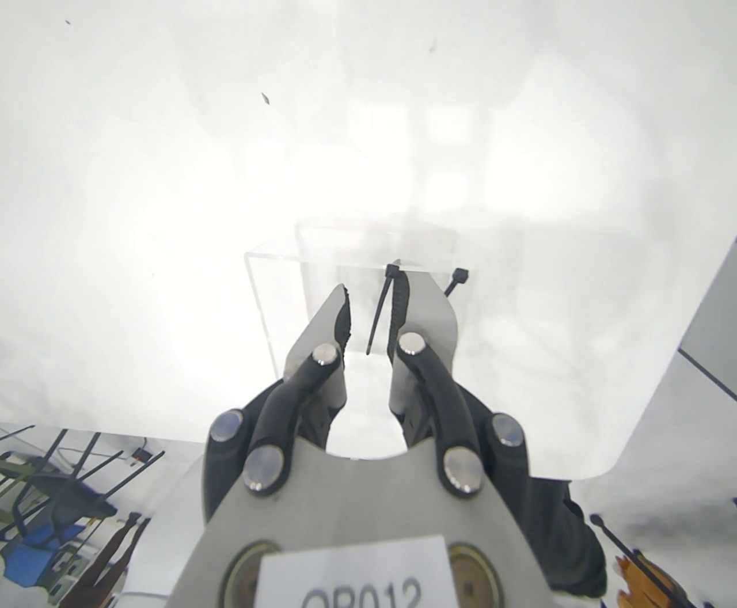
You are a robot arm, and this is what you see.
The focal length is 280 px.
- pixel column 611, row 220 distance from viewpoint: 11.3 cm
- depth order pixel column 97, row 546 vs pixel column 483, row 71 - farther: pixel column 97, row 546
- pixel column 660, row 470 z-depth: 140.8 cm
